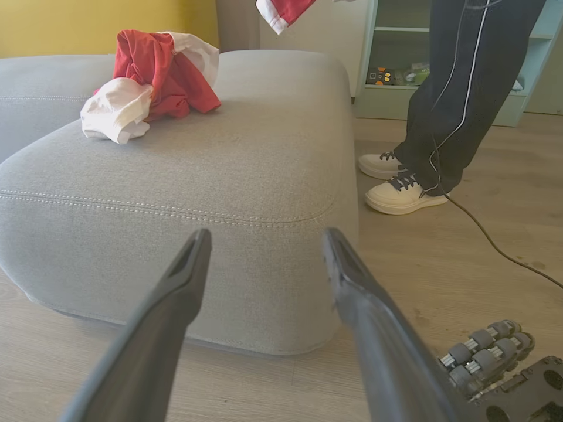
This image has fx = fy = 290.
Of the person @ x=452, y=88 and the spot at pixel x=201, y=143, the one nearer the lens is the spot at pixel x=201, y=143.
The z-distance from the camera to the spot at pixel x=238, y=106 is 51.9 centimetres.
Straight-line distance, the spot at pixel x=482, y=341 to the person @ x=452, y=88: 57.9 centimetres.
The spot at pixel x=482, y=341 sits 36.1 centimetres from the camera.
